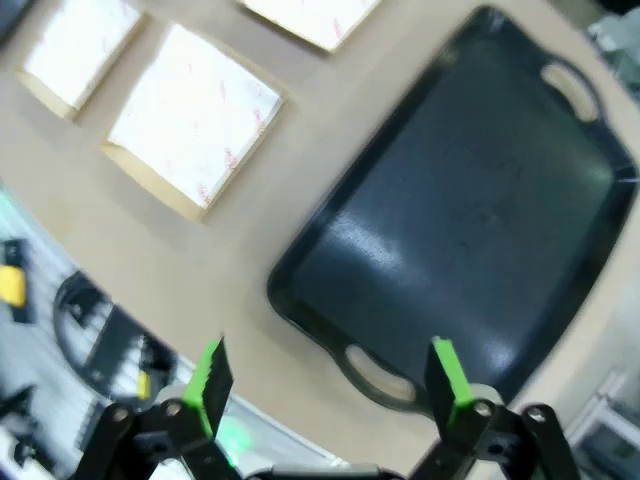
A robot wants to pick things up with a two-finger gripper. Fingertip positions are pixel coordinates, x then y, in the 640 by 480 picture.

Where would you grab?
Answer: [[97, 152], [147, 142]]

